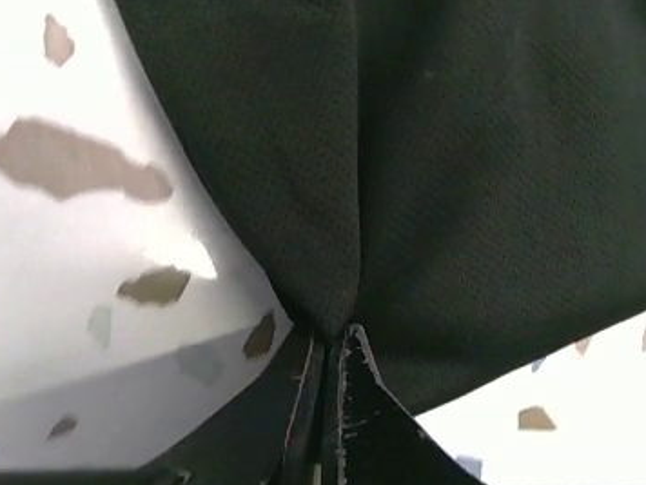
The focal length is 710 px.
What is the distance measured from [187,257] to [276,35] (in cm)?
4.5

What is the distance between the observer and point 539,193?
0.543 feet

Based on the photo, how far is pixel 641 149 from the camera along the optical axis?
186 mm

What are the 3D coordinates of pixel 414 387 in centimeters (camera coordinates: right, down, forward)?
(2.1, 3.3, 16.3)

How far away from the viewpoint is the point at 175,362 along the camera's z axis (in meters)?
0.138

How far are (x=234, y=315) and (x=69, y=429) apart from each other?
36 mm

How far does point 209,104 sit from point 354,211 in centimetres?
3.6

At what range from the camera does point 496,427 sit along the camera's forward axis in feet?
0.616

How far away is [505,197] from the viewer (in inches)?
6.28

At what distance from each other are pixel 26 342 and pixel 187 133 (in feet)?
0.149

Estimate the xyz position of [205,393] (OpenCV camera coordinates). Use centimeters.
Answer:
(-2.3, 3.0, 14.3)

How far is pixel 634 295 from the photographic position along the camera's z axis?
0.194m

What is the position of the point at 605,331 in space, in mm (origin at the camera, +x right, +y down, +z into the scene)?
(84, 26, 206)

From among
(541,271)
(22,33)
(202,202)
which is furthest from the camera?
(541,271)

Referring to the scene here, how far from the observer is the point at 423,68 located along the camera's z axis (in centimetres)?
14.5

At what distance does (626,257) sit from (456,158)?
68 mm

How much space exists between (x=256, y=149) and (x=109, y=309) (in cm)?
3.9

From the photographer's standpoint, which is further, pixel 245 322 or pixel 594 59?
pixel 594 59

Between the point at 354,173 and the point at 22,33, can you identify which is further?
the point at 354,173

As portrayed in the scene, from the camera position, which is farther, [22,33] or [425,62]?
[425,62]

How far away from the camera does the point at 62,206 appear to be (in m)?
0.123

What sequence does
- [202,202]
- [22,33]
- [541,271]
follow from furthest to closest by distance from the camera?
1. [541,271]
2. [202,202]
3. [22,33]

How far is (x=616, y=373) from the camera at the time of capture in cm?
21.1
